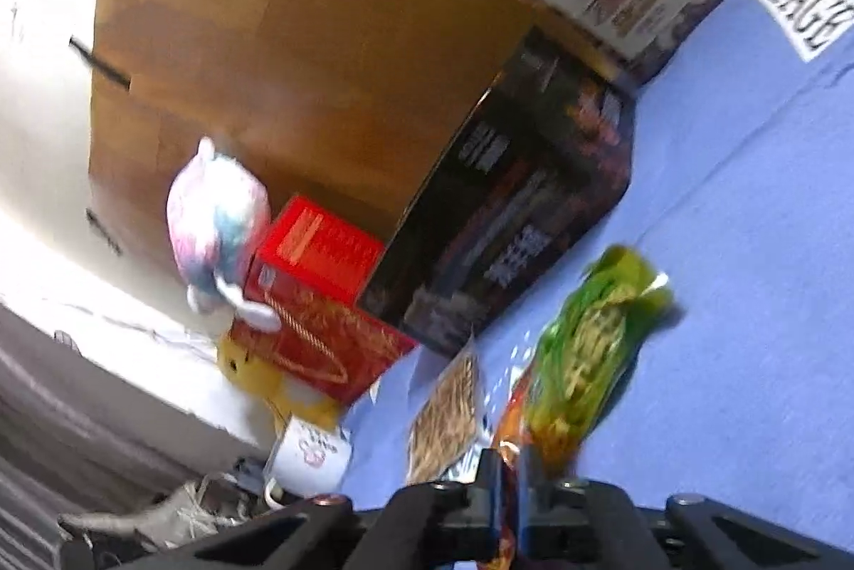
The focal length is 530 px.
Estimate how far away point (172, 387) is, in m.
0.79
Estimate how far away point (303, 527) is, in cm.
7.7
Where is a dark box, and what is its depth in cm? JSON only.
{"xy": [538, 161], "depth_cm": 24.7}
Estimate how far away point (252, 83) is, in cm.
45.3
